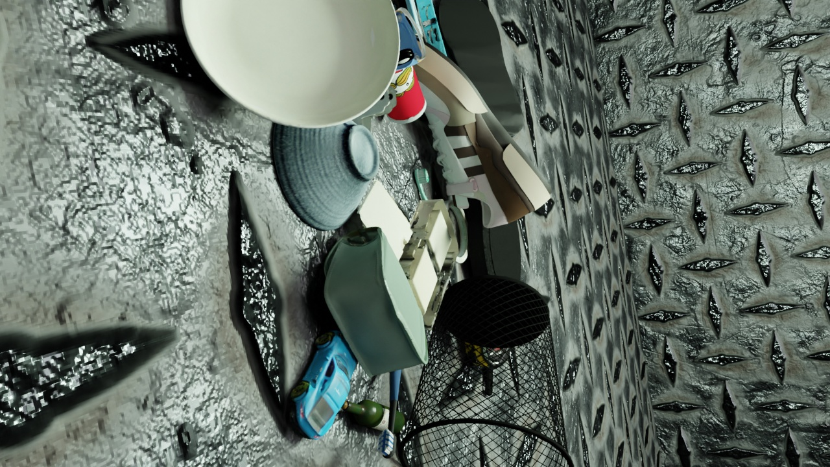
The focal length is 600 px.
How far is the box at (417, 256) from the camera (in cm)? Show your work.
Edges: (376, 180), (431, 326)
Real size ≈ 18.2 cm
Size in pixels = √((431 − 376)² + (326 − 180)²) = 156 px
Distance from the camera = focal length × real size ÷ size in pixels = 600 × 18.2 ÷ 156 = 70.0 cm
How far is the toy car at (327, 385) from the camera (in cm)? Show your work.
Edges: (345, 341), (301, 432)
Real size ≈ 9.0 cm
Size in pixels = √((345 − 301)² + (432 − 341)²) = 101 px
Distance from the camera = focal length × real size ÷ size in pixels = 600 × 9.0 ÷ 101 = 53.5 cm
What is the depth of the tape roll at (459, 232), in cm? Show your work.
Edges: (452, 201), (461, 264)
Real size ≈ 9.2 cm
Size in pixels = √((461 − 452)² + (264 − 201)²) = 64 px
Distance from the camera = focal length × real size ÷ size in pixels = 600 × 9.2 ÷ 64 = 86.2 cm
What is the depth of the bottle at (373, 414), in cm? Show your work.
Edges: (343, 405), (404, 425)
Real size ≈ 6.5 cm
Size in pixels = √((404 − 343)² + (425 − 405)²) = 64 px
Distance from the camera = focal length × real size ÷ size in pixels = 600 × 6.5 ÷ 64 = 60.9 cm
